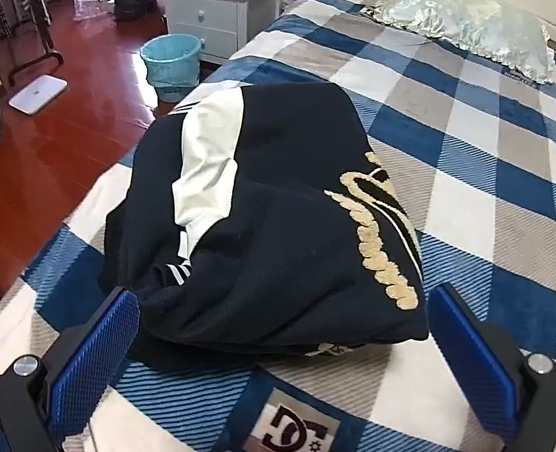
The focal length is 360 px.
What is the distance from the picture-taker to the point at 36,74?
5.495 ft

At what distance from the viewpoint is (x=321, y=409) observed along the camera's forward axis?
1.282ft

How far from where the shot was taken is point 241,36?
1.41 metres

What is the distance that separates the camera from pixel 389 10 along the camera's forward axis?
1.06 m

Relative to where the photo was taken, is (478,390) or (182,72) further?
(182,72)

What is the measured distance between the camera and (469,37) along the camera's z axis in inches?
39.48

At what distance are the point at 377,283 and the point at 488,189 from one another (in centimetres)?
49.5

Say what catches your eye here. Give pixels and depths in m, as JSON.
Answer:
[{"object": "white nightstand", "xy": [220, 4], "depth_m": 1.315}, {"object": "teal bin", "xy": [170, 63], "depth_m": 1.298}, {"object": "folded navy sweatshirt", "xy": [278, 220], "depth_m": 0.292}]

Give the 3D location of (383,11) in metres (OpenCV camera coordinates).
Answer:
(0.375, -0.754, 1.067)

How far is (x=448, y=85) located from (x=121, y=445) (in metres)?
1.06

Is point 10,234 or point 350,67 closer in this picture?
point 350,67

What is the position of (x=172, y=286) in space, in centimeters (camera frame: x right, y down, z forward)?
(-7.3, 4.3, 24.0)

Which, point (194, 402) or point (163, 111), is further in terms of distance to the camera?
point (163, 111)

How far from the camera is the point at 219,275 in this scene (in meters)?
0.26

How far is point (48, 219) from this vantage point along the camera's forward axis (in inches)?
44.61

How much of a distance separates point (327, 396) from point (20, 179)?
146.1 centimetres

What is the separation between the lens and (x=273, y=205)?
30.2cm

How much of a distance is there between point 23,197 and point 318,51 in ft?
4.03
